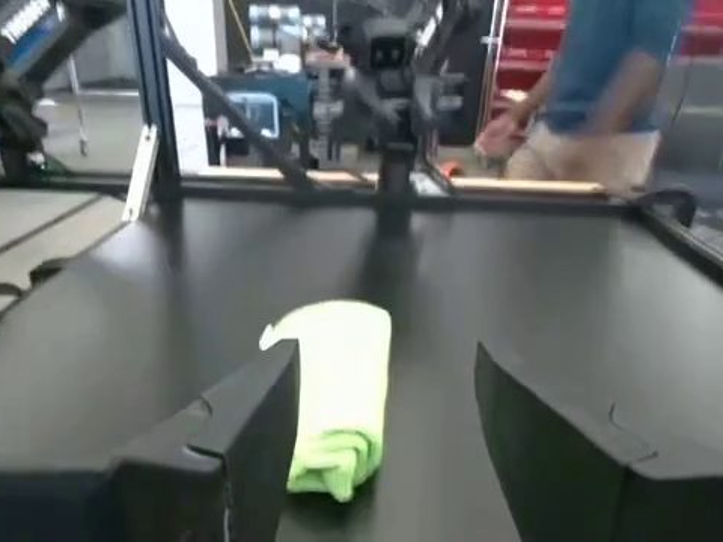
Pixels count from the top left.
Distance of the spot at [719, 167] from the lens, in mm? Close to 2446 mm.
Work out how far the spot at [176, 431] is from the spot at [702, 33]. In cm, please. That's roughly 459.1 cm.
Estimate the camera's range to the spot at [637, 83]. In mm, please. 1144 mm, roughly.
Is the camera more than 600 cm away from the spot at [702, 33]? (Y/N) N
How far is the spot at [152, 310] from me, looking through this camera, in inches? About 17.5 in from the camera.
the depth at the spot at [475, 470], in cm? 29.2 cm.
